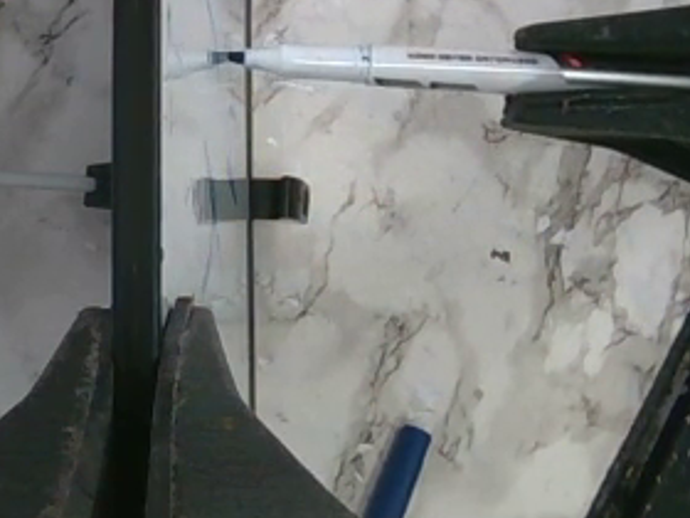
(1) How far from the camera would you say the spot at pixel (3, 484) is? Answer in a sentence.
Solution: The camera is separated from the spot at pixel (3, 484) by 83 mm.
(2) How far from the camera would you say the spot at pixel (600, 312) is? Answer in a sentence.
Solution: The camera is separated from the spot at pixel (600, 312) by 446 mm.
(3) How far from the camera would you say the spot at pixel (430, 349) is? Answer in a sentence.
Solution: The camera is separated from the spot at pixel (430, 349) by 395 mm.
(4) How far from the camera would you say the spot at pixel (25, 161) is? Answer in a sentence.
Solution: The camera is separated from the spot at pixel (25, 161) by 311 mm.
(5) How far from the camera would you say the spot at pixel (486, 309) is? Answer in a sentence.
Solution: The camera is separated from the spot at pixel (486, 309) by 412 mm.
